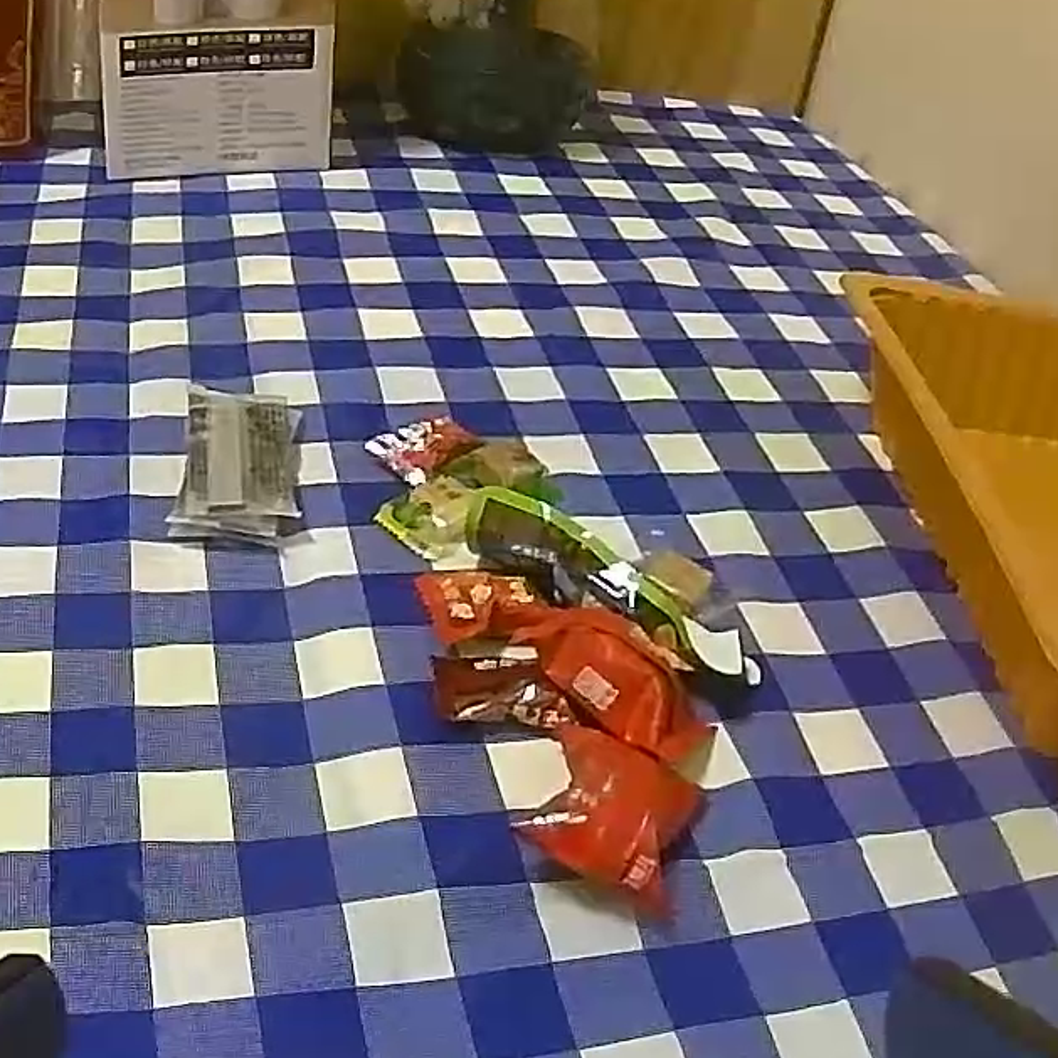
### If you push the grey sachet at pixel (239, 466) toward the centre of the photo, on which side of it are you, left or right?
left

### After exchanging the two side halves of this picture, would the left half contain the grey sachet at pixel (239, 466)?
no

